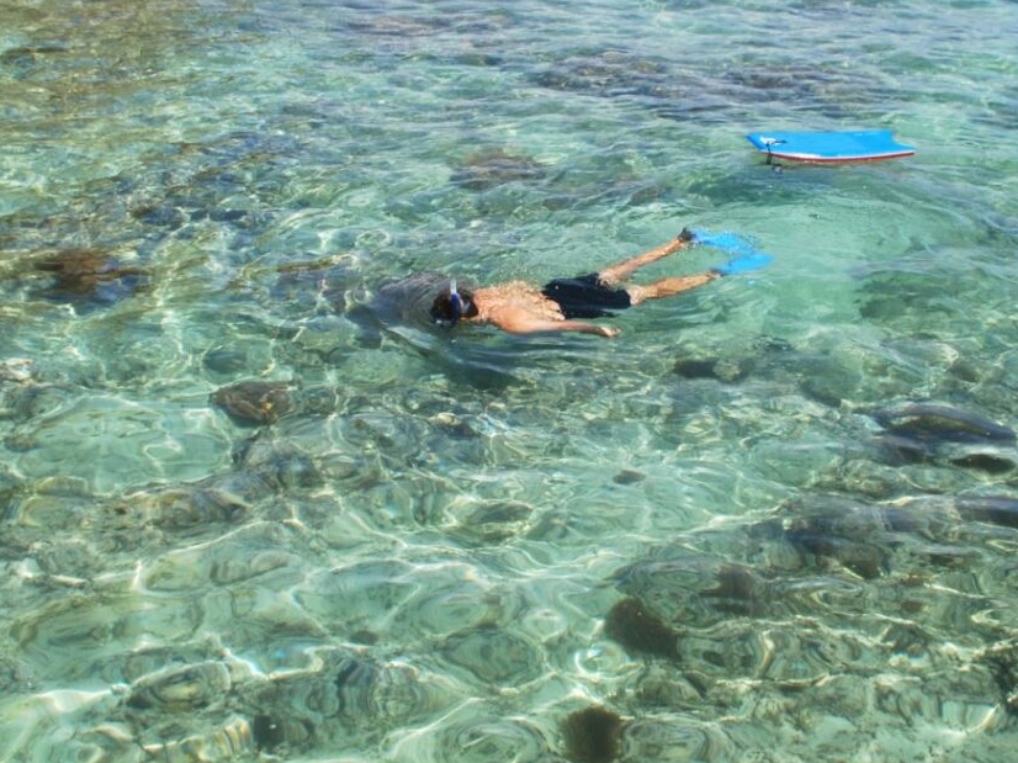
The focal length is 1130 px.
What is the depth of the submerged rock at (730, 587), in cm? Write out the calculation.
Endpoints: (715, 574), (757, 613)
Real size ≈ 33.1 cm
Size in the image = sqrt((757 - 715)^2 + (613 - 574)^2) = 57 px
Depth = focal length * real size / size in the image = 1130 * 33.1 / 57 = 656.2 cm
